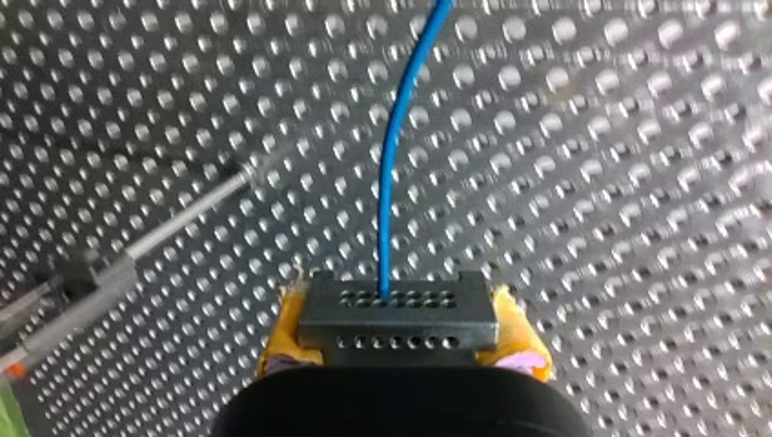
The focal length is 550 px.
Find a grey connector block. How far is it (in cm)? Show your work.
Position in the image: (425, 328)
Edge pixels: (301, 318), (494, 318)
Size in the image = 494 − 301 = 193 px
Actual size ≈ 3.9 cm
Distance = focal length × actual size / size in the image = 550 × 3.9 / 193 = 11.1 cm
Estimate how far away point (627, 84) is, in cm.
22.7
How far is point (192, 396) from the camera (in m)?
0.41
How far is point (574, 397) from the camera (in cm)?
30.9
